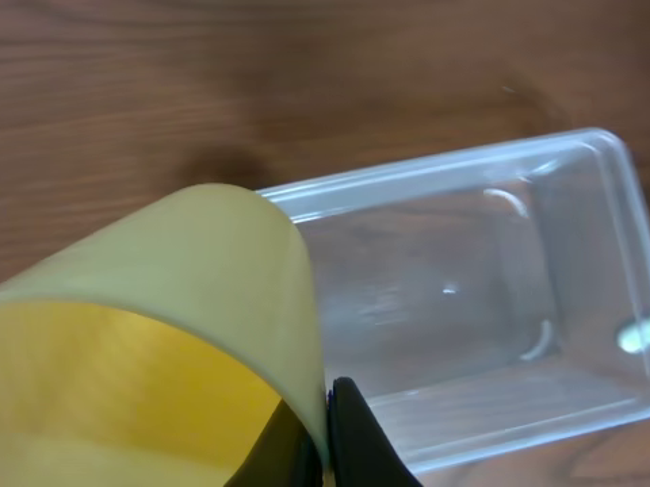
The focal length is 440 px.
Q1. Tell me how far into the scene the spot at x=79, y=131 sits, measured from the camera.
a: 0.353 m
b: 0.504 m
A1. a

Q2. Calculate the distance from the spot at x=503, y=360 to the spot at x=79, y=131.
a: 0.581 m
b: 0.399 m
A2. b

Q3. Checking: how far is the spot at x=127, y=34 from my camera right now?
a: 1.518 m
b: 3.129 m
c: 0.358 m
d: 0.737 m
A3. c

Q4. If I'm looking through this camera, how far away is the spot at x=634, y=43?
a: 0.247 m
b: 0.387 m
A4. b

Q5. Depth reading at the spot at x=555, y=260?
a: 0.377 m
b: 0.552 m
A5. a

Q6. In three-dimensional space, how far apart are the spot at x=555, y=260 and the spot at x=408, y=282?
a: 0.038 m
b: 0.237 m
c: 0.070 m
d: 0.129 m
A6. d

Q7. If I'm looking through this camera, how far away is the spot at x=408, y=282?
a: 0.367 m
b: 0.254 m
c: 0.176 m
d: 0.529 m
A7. a

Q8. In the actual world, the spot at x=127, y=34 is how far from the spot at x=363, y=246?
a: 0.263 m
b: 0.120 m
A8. a

